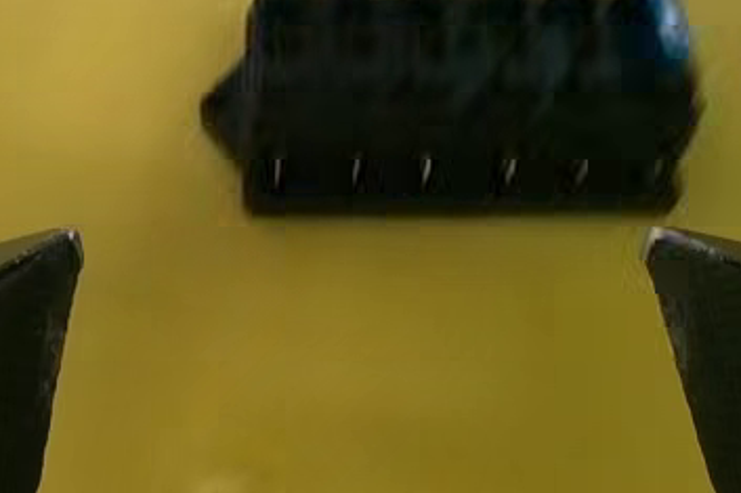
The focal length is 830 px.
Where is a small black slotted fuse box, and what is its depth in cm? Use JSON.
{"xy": [418, 97], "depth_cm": 16.6}
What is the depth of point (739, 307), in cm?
8.1
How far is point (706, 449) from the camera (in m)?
0.09
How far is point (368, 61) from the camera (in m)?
0.17
